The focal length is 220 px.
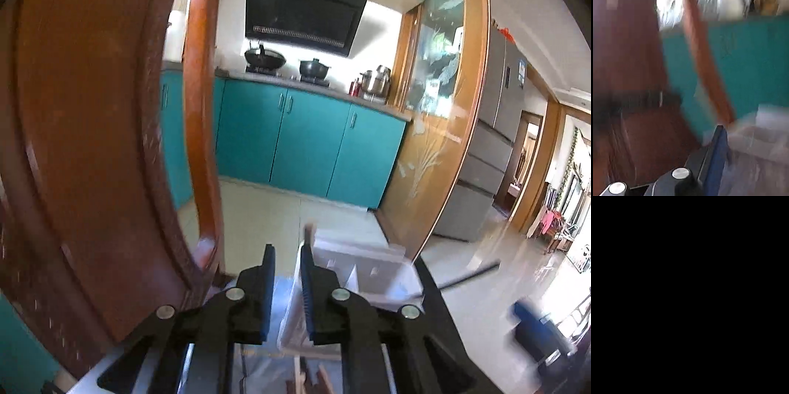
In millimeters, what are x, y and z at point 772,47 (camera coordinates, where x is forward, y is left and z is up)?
(1326, -520, 328)

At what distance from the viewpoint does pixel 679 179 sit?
3.14 inches

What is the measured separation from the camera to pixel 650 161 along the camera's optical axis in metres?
0.39

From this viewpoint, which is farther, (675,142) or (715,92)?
(715,92)

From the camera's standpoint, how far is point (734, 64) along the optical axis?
1.14 m

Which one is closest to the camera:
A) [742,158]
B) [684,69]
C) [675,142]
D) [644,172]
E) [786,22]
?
[742,158]

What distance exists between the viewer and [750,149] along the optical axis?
27.0 centimetres

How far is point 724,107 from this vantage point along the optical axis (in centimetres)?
49.5

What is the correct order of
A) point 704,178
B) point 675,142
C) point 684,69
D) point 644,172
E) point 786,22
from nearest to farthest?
point 704,178, point 644,172, point 675,142, point 684,69, point 786,22

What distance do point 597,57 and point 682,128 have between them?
0.21m

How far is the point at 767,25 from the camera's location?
4.242 feet

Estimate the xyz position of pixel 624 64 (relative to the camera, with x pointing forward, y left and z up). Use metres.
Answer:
(0.366, 0.118, 0.054)

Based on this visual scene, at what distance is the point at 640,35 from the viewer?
0.39m

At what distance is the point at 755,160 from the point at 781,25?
4.461 ft

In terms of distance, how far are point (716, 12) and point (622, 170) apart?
1.00 m

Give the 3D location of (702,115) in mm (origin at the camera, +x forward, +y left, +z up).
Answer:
(1040, -52, -79)

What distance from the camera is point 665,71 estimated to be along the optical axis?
0.43 metres

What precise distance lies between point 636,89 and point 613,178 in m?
0.16

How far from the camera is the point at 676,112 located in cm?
43.1

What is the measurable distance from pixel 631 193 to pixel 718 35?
1053mm

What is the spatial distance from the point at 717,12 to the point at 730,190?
3.283 ft

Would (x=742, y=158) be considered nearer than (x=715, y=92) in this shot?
Yes

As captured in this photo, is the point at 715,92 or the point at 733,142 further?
the point at 715,92
